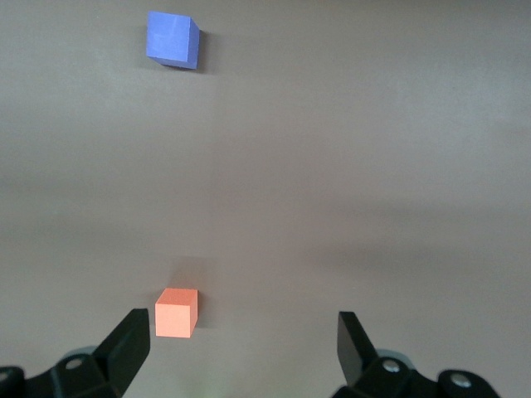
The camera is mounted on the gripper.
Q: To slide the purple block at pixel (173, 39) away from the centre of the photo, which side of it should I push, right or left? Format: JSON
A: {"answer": "right"}
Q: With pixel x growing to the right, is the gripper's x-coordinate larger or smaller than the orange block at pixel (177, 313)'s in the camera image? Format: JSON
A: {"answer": "larger"}
